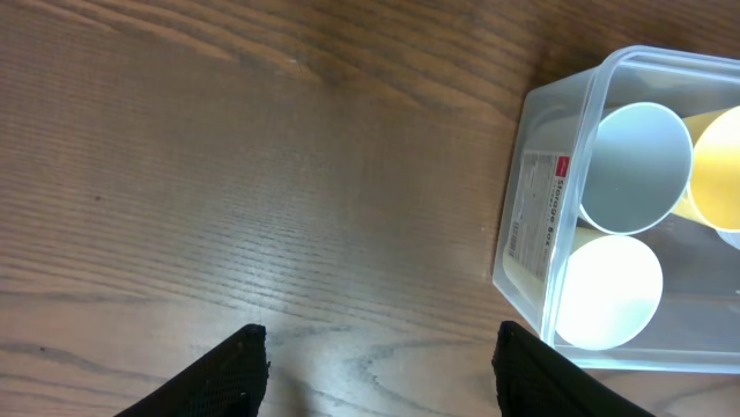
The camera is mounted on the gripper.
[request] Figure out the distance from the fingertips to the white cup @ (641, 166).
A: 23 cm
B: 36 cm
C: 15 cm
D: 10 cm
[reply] A
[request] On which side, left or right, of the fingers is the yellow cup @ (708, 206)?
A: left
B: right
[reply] B
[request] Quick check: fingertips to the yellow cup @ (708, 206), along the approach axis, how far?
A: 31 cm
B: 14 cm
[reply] B
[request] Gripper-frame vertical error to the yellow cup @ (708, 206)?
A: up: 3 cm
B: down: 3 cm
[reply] B
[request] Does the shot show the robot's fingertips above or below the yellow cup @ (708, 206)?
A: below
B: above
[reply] A
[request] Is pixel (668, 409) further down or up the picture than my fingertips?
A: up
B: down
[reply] B
